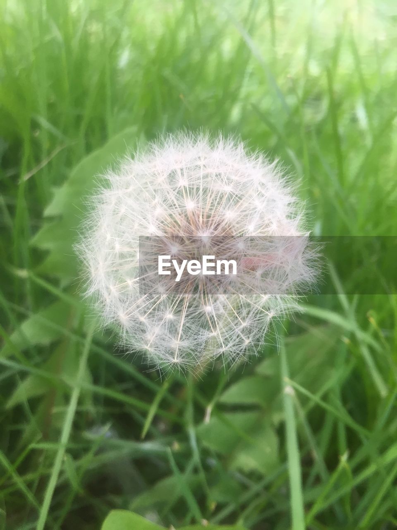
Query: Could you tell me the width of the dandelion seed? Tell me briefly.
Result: Something like 4.4cm.
